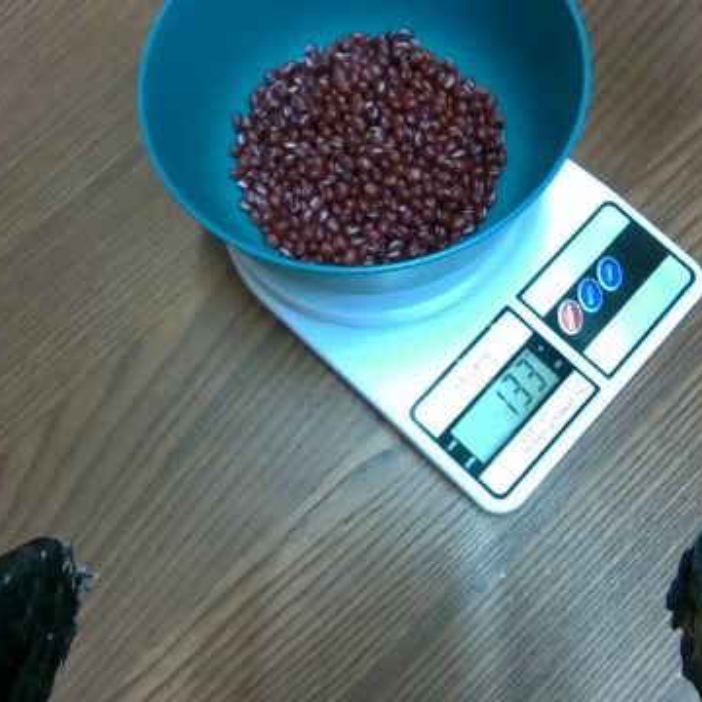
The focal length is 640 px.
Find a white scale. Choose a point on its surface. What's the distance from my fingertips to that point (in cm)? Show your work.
Where the fingertips would meet: at (379, 577), depth ≈ 9.5 cm
White scale: at (492, 353), depth ≈ 28.1 cm
Forward = object depth − fingertip depth = 28.1 − 9.5 = 18.6 cm
Right of the fingertips ≈ 4.8 cm
Down from the fingertips ≈ -3.3 cm
Distance = √(forward² + right² + down²) = √(18.6² + 4.8² + (-3.3)²) = 19.5 cm
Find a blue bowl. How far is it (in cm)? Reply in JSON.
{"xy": [513, 39], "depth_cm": 27.1}
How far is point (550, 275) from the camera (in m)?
0.290
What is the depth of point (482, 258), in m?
0.272
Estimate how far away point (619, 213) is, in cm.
29.7
